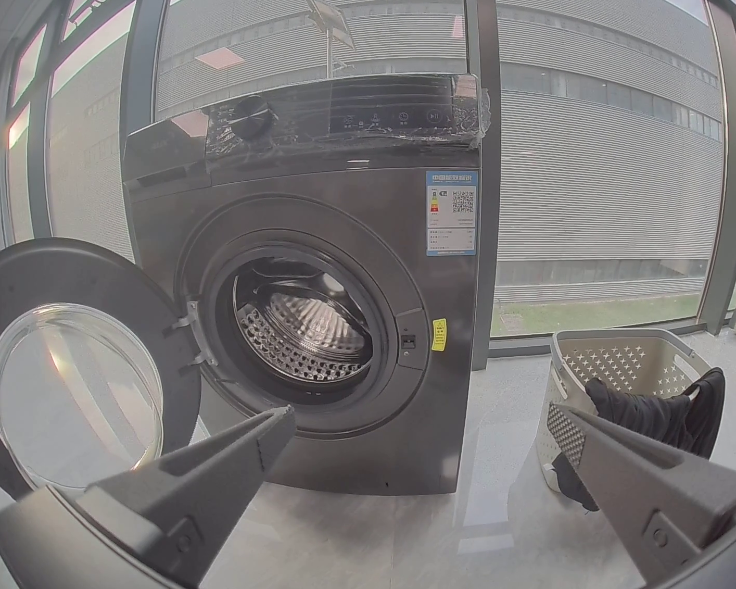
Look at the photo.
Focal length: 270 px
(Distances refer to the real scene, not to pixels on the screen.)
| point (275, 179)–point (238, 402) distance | 43.4 cm |
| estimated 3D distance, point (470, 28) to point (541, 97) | 35.6 cm |
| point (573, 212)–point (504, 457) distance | 91.3 cm |
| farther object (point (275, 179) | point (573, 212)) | point (573, 212) |
